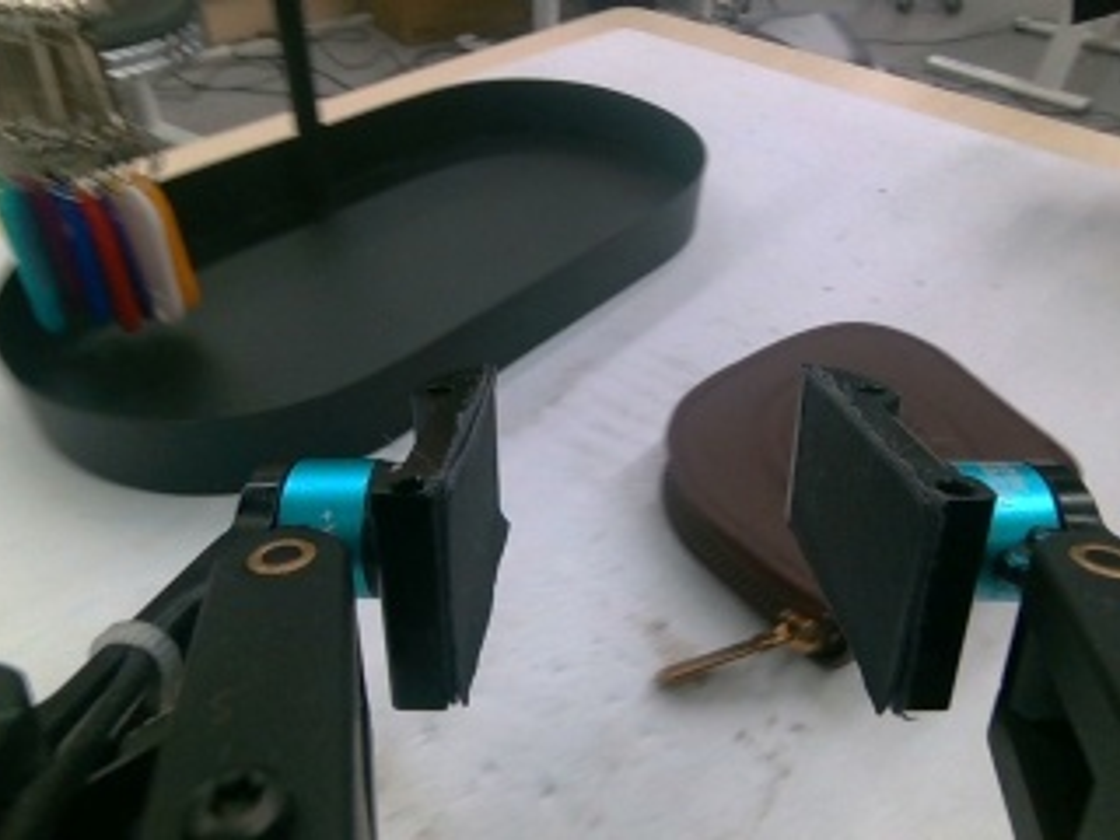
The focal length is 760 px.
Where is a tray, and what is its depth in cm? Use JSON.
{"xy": [418, 236], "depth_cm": 33.5}
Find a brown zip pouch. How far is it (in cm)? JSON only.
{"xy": [733, 428], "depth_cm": 21.3}
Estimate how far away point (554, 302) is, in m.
0.274
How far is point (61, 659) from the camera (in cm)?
18.4
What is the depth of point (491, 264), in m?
0.320
